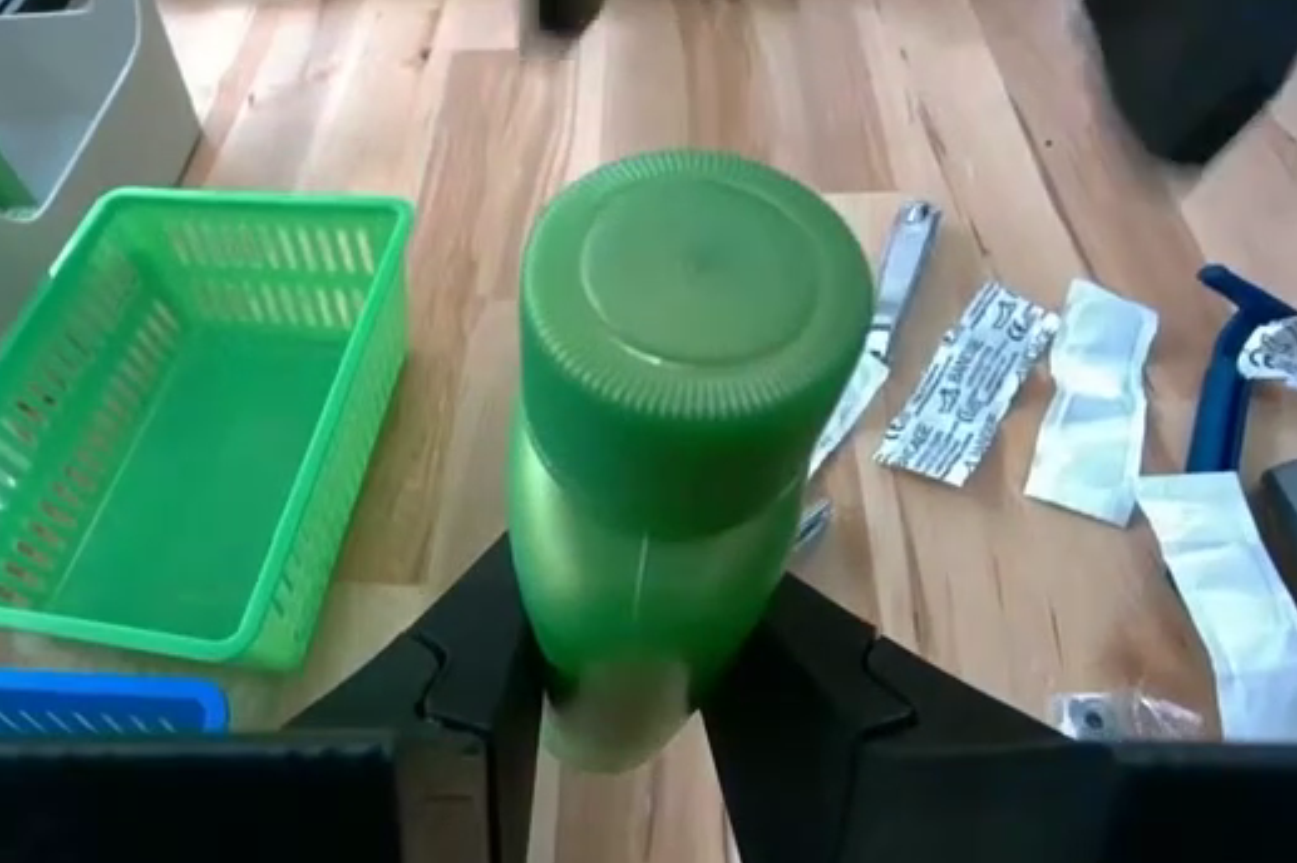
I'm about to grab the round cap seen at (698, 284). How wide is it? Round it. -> 2 centimeters.
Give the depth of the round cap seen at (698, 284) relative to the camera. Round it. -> 5 centimeters.
